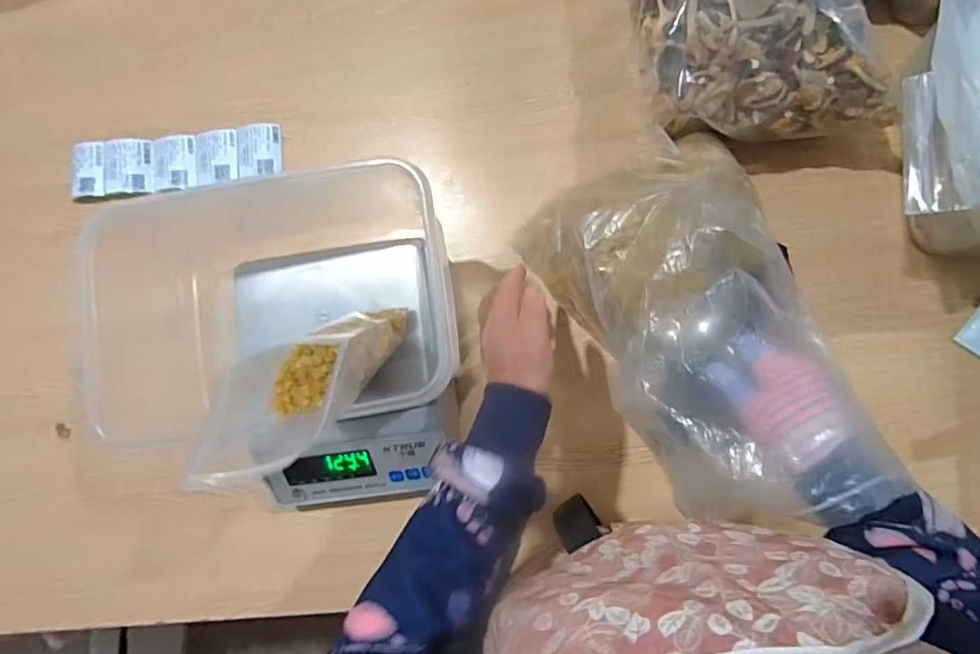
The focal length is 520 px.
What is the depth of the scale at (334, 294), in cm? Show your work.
Endpoints: (322, 252), (368, 502)
Actual span ~ 25.0 cm
Span in the image = sqrt((368 - 322)**2 + (502 - 252)**2) = 254 px
Distance = focal length * actual span / span in the image = 520 * 25.0 / 254 = 51.2 cm
